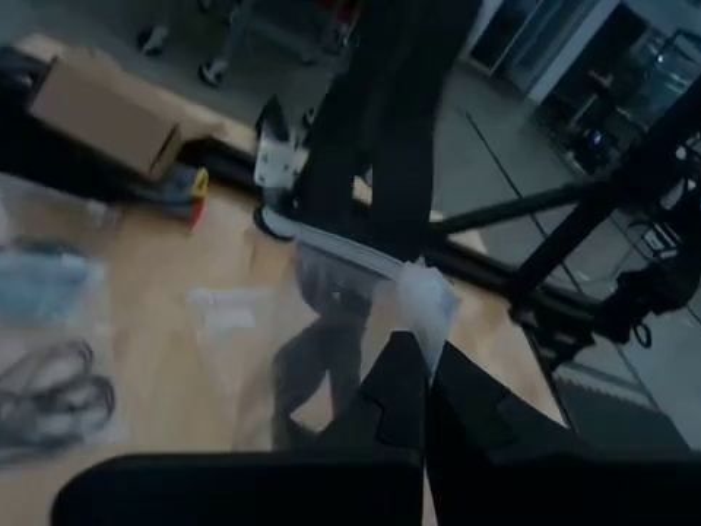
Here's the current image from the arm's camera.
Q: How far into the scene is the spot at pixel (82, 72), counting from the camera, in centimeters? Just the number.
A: 39.8
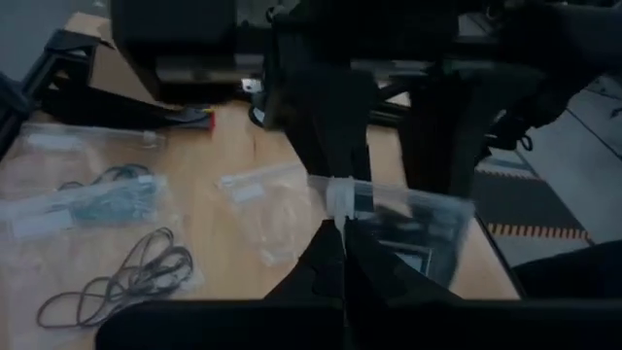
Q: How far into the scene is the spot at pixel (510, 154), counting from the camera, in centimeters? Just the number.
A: 244.7
